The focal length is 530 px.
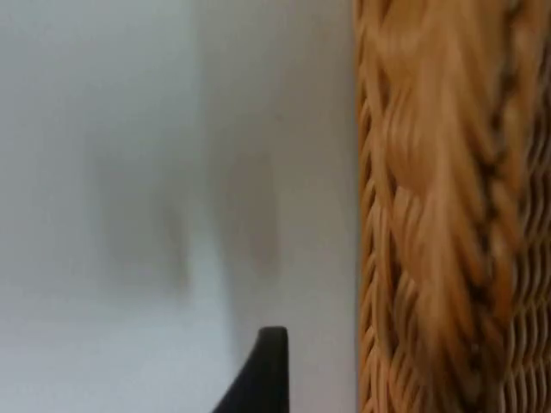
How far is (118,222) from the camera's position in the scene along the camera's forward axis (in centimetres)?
13.6

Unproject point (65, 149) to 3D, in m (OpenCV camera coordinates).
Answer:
(-0.050, -0.016, 0.126)

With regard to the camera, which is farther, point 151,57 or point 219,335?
point 219,335

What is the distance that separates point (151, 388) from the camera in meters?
0.152

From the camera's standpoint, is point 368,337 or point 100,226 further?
point 368,337

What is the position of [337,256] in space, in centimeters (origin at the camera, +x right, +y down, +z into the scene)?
(1.9, 1.3, 16.9)

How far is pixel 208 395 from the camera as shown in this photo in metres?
0.161

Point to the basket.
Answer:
[448,214]

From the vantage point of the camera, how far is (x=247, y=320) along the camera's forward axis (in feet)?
0.526

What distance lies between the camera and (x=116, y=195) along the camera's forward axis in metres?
0.134

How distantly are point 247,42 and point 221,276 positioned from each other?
0.065 m

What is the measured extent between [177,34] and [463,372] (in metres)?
0.102

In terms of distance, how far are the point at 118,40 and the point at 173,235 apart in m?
0.051

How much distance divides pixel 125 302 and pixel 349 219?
0.072m

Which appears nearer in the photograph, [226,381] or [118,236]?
[118,236]

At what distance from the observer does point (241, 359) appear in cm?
16.2

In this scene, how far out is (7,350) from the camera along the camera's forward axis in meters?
0.132

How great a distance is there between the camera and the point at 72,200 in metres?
0.130
